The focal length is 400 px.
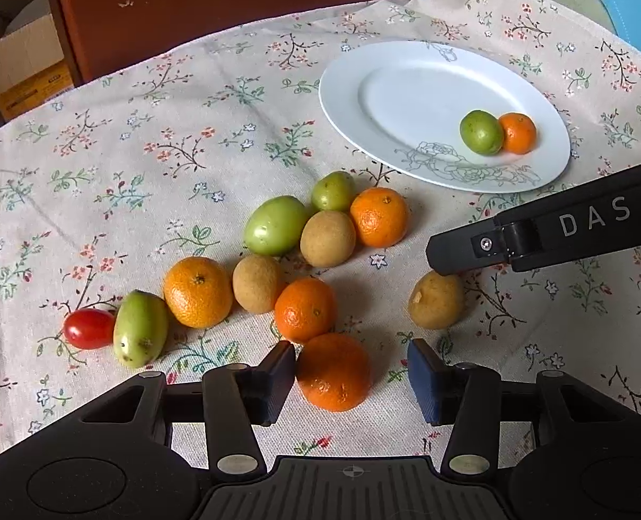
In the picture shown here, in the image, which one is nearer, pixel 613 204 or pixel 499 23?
pixel 613 204

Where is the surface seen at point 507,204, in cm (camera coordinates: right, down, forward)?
(12.2, -3.7, 23.8)

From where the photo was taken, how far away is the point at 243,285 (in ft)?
0.59

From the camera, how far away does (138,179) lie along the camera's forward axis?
244mm

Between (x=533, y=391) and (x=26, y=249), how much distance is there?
0.28 m

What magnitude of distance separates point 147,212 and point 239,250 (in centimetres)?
7.0

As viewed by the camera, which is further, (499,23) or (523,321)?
(499,23)

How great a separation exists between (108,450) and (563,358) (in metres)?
0.20

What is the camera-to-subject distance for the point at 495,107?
0.969 feet

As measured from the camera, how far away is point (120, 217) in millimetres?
227

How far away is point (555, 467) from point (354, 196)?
182 millimetres

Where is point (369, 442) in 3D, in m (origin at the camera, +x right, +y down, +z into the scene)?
(0.020, 0.079, 0.156)

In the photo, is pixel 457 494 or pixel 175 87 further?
pixel 175 87

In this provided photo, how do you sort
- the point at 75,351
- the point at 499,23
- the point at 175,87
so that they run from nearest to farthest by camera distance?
the point at 75,351
the point at 175,87
the point at 499,23

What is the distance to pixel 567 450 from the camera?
55 millimetres

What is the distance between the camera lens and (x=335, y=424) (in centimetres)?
16.1

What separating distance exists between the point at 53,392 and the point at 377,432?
0.533 ft

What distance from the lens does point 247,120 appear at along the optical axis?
27.4 centimetres

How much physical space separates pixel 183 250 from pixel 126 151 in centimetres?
11.1

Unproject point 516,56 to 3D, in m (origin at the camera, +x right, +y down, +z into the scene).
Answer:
(0.214, -0.228, 0.361)

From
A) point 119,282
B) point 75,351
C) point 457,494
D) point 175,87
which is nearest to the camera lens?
point 457,494

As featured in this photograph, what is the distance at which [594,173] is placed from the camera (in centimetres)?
26.0

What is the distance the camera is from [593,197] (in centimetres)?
7.2
